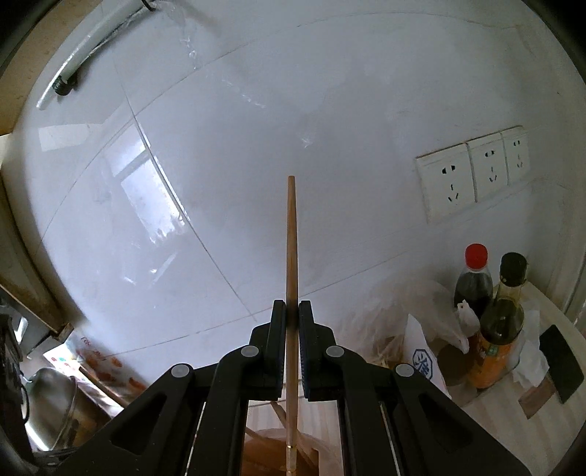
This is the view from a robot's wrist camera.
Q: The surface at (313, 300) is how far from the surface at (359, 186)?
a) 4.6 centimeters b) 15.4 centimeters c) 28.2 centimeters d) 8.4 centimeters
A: b)
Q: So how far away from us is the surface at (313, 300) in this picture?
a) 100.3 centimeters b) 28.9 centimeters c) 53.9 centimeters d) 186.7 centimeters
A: b)
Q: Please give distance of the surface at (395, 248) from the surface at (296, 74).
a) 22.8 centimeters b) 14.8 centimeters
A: a)
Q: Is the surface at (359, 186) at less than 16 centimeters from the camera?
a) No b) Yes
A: a)
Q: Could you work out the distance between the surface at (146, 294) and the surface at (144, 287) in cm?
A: 1.3 centimeters
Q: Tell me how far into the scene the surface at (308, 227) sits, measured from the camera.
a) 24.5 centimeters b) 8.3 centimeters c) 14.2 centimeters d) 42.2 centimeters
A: a)
